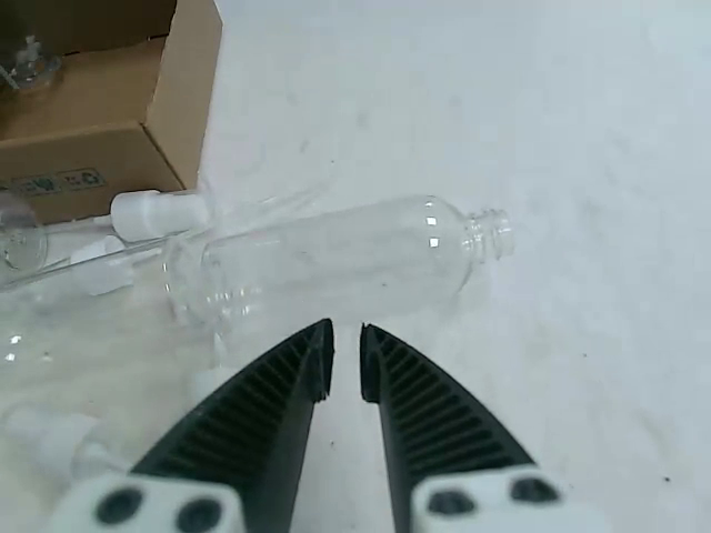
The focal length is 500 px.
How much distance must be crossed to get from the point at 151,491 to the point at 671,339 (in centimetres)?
19.9

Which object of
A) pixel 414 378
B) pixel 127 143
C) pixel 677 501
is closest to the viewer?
pixel 414 378

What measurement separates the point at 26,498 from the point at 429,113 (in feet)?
0.88

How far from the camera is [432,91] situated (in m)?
0.30

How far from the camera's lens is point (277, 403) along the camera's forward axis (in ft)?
0.34

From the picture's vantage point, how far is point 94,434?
0.672ft

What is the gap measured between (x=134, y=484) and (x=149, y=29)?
1.255ft

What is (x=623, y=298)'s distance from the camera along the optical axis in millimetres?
213

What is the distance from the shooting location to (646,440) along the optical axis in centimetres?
18.3

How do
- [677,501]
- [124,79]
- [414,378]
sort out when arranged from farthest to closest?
[124,79] → [677,501] → [414,378]

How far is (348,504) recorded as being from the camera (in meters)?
0.19

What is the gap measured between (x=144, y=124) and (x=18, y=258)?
105 mm

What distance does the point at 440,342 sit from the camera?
21.4 centimetres

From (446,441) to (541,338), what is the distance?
0.13m

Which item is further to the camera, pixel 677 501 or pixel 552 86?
pixel 552 86

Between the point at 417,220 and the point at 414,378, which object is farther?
the point at 417,220

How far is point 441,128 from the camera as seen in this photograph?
0.28m

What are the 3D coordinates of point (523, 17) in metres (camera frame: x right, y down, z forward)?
(0.103, -0.164, 0.329)

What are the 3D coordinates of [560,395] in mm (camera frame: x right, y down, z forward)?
(76, 50, 196)

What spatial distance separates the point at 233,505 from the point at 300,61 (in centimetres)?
31.3

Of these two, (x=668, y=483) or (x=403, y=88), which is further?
(x=403, y=88)

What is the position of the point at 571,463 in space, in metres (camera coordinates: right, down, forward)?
(0.075, 0.072, 0.183)

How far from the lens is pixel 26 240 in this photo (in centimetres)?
27.0
